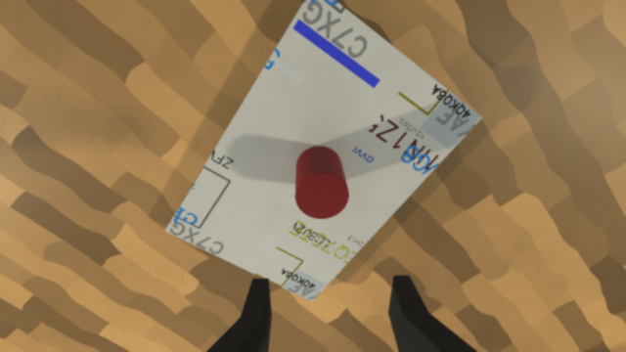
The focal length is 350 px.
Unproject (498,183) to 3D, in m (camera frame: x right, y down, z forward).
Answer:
(0.141, 0.006, 0.262)

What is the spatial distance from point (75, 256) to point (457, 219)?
0.31 metres

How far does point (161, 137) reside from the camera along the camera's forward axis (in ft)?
0.78

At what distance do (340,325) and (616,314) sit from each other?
0.871 ft

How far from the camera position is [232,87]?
22.4 centimetres

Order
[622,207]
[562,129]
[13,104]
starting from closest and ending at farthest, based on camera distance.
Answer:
[13,104], [562,129], [622,207]

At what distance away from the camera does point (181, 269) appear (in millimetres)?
290

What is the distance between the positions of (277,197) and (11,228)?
0.691 ft

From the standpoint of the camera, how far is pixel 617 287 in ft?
1.04

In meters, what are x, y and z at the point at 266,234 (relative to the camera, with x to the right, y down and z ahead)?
(-0.035, 0.044, 0.258)

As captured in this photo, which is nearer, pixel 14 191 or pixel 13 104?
pixel 13 104

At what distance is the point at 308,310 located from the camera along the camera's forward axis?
12.45 inches

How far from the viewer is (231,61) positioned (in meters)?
0.22

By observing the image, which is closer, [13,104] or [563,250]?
[13,104]

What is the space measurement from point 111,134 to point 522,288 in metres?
0.36

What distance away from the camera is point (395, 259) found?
0.960ft

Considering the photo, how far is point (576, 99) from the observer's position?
235mm
